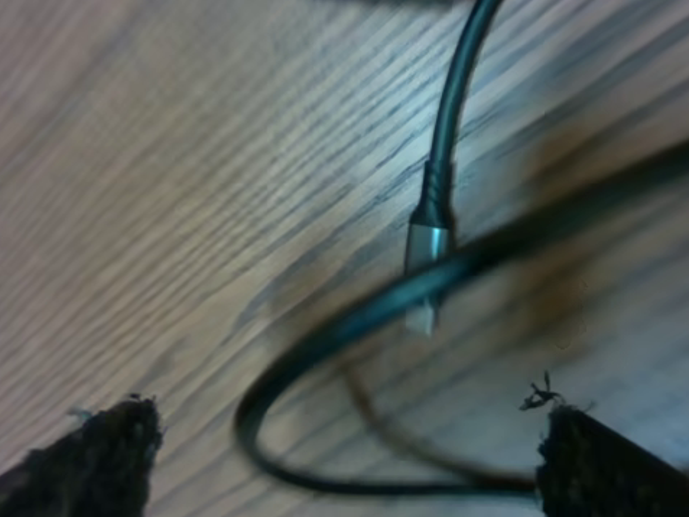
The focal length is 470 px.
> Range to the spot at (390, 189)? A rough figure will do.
12 centimetres.
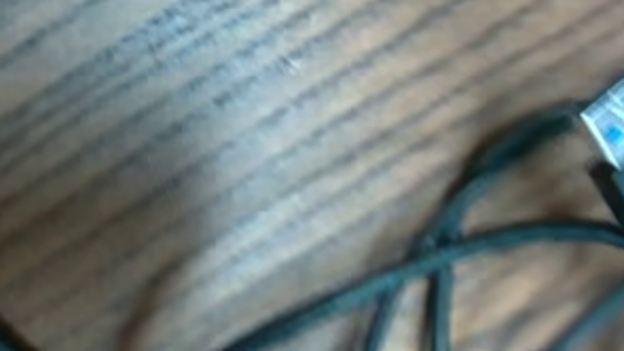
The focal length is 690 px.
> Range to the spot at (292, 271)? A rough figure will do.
15 centimetres.
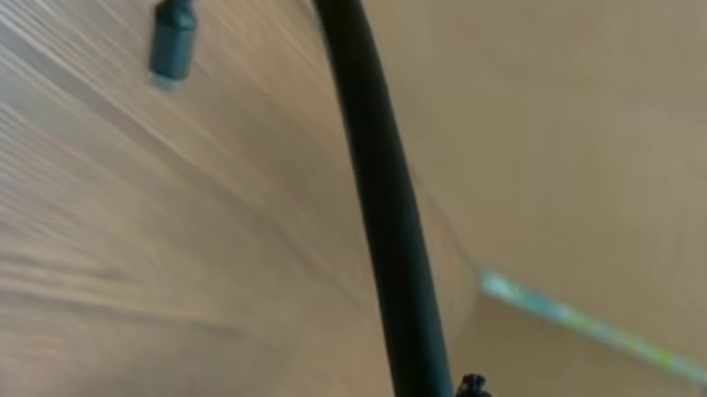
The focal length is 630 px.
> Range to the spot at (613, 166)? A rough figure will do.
51 centimetres.
